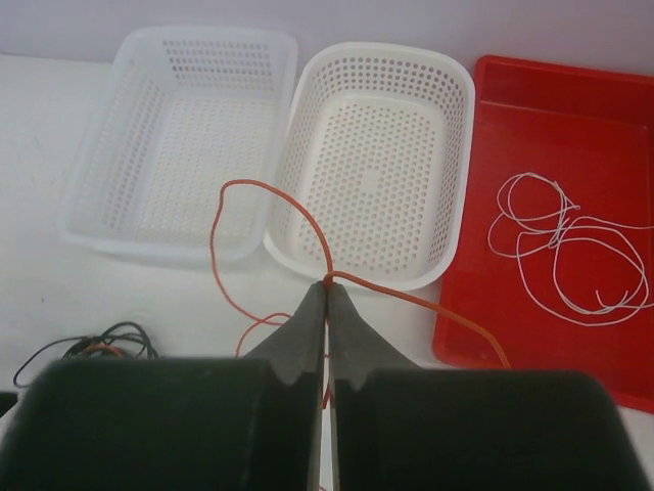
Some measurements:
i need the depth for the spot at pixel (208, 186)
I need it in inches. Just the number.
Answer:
23.6
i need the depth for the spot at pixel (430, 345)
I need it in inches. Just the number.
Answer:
19.9
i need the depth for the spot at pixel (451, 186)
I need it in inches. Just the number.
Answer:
20.4
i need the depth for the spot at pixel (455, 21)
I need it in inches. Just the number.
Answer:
20.9
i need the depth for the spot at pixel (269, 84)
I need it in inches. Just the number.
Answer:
24.9
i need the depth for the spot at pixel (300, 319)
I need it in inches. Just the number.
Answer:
4.2
